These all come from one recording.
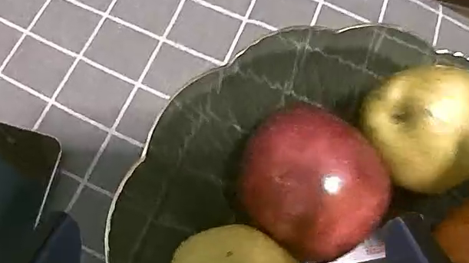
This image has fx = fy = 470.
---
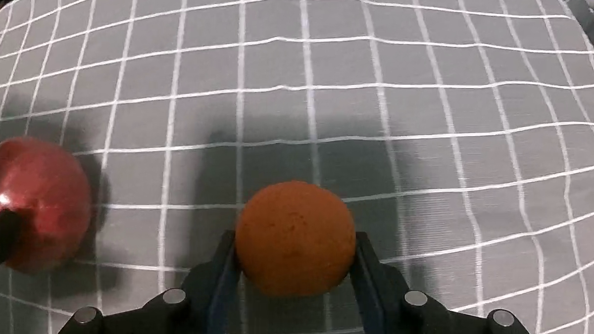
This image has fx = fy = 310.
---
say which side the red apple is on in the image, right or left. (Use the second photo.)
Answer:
Left
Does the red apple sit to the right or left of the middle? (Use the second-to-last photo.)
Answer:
Right
